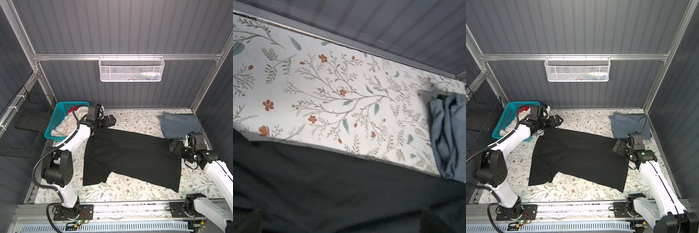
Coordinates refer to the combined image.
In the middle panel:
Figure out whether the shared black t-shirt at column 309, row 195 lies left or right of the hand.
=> Left!
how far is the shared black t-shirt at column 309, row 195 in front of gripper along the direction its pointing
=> Approx. 12 cm.
